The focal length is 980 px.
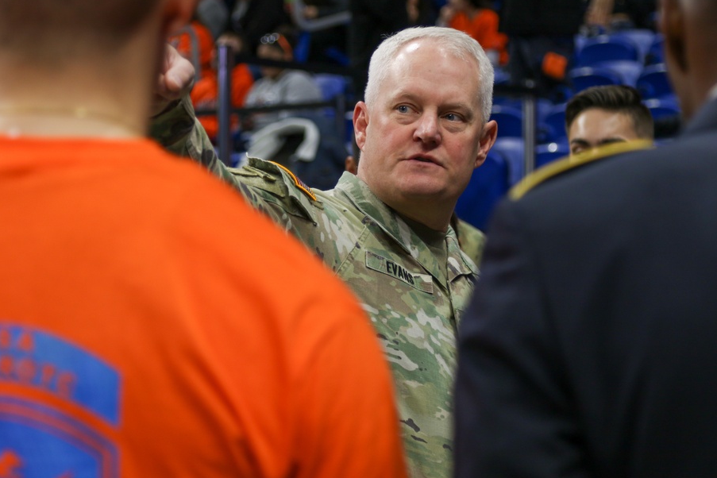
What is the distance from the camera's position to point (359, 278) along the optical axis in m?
1.92

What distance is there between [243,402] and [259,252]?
0.39 ft

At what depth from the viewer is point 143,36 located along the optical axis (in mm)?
829

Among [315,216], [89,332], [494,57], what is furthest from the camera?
[494,57]

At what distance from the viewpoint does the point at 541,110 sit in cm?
667

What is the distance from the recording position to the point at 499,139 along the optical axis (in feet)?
19.8

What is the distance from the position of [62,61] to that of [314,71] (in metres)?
3.77

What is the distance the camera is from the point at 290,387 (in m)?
0.76

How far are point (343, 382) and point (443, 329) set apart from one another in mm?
1224

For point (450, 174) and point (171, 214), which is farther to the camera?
point (450, 174)

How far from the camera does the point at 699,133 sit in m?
0.92

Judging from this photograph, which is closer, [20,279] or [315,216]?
[20,279]

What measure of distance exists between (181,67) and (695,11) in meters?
0.79

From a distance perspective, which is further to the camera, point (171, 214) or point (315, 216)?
point (315, 216)

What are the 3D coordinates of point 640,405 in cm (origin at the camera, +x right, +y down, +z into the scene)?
(25, 15, 85)

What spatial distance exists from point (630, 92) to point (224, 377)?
2.87m

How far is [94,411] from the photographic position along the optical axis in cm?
75

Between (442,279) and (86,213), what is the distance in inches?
54.6

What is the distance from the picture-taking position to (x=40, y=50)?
0.80m

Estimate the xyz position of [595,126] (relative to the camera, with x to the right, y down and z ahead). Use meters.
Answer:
(0.80, -0.38, 3.30)

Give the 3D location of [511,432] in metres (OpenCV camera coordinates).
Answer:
(0.14, 0.17, 0.87)

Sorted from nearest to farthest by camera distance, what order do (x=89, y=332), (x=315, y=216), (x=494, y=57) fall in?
(x=89, y=332) → (x=315, y=216) → (x=494, y=57)

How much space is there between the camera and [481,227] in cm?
493
